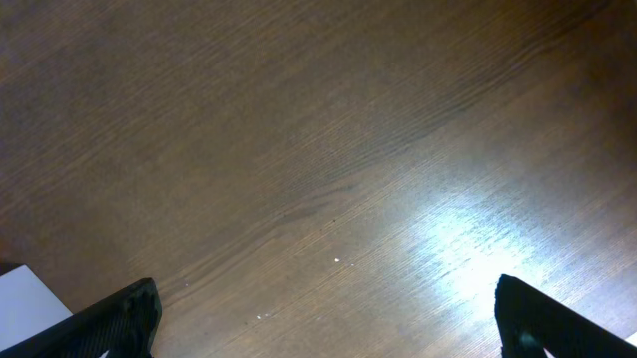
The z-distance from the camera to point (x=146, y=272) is thirty-four centimetres.
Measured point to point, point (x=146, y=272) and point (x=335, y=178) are twenty-two centimetres apart.
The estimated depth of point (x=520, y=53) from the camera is thirty-five centimetres.
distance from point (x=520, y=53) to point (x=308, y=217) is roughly twenty-nine centimetres
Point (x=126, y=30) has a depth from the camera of thirty-one centimetres.
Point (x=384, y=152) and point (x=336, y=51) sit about twelve centimetres from each other.
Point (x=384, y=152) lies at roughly thirty-five centimetres from the camera.
